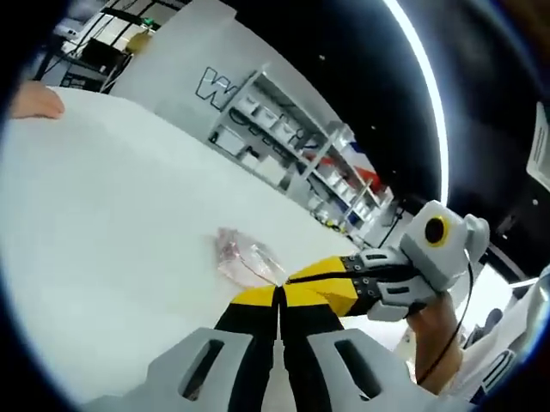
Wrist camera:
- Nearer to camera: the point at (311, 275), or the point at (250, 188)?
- The point at (311, 275)
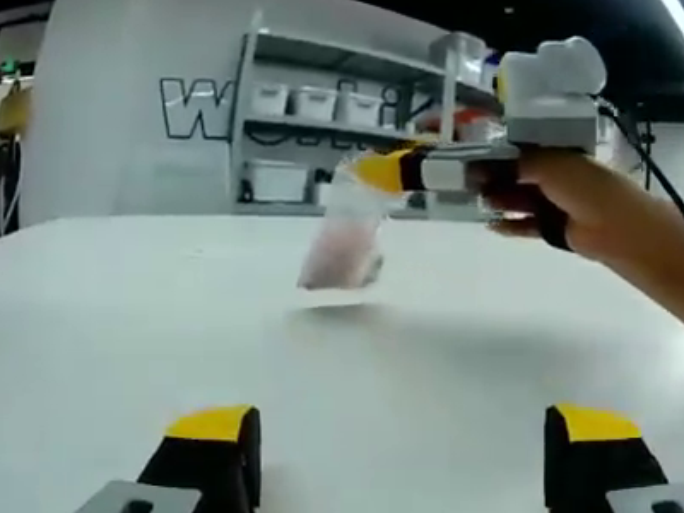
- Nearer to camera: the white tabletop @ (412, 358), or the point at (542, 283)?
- The white tabletop @ (412, 358)
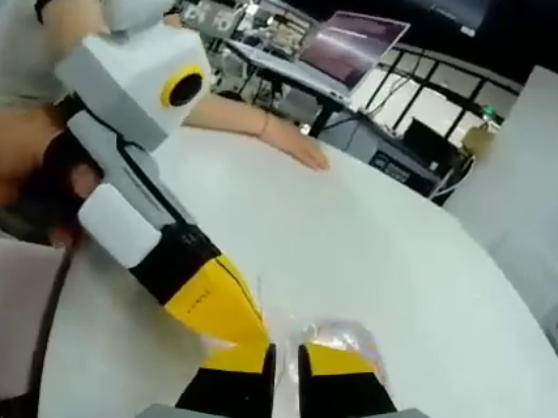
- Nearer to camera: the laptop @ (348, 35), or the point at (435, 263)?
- The point at (435, 263)
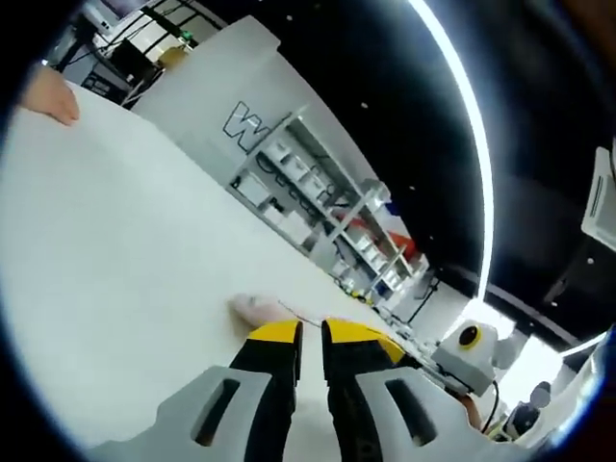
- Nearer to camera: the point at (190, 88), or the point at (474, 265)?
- The point at (190, 88)
